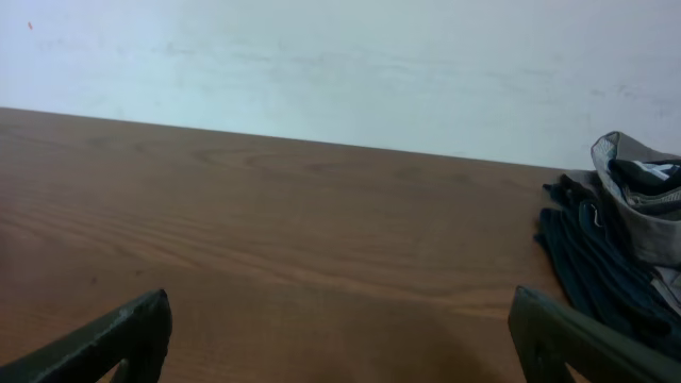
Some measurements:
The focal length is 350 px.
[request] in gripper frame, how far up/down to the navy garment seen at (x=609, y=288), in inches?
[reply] Down: 5.2 in
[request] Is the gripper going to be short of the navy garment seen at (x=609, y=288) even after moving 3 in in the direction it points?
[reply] Yes
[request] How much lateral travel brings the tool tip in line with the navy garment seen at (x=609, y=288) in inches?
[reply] Right: 9.3 in
